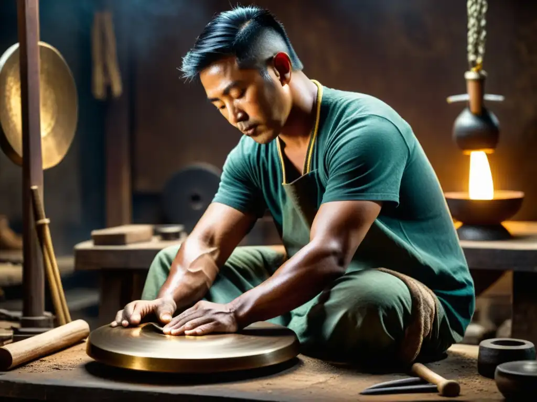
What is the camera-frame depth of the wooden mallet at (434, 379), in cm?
294.1
